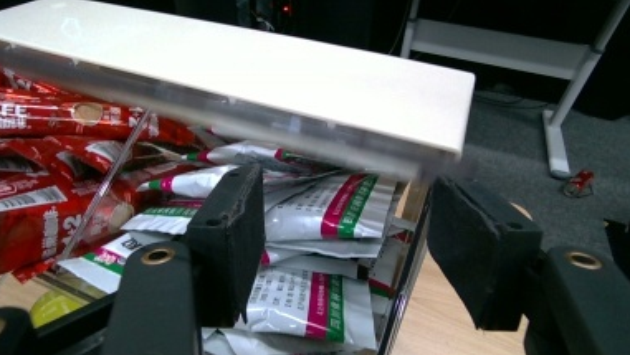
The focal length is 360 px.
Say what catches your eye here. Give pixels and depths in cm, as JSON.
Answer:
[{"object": "lid", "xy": [217, 65], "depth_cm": 16.8}, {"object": "white sachets", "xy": [316, 210], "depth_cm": 14.8}]

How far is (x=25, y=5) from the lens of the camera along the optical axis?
0.725 ft

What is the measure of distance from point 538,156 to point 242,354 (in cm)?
172.7

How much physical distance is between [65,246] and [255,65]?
0.114 metres

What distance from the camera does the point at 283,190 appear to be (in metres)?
0.163

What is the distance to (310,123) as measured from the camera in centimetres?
14.1

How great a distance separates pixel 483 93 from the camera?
6.255 feet

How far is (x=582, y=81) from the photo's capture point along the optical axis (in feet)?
4.938

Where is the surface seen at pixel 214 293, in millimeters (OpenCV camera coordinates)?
(-21, 24, 75)

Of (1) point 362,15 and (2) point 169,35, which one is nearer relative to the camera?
(2) point 169,35

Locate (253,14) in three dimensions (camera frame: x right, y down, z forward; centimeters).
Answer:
(-29.8, -80.0, 176.1)

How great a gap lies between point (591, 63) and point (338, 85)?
5.782 feet

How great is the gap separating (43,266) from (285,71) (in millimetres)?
130

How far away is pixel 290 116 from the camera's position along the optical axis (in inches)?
5.63

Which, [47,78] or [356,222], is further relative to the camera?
[47,78]

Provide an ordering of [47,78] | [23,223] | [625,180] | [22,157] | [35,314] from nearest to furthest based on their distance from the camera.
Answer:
1. [23,223]
2. [22,157]
3. [47,78]
4. [35,314]
5. [625,180]

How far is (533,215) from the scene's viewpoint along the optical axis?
50.44 inches

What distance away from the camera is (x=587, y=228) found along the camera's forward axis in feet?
4.078
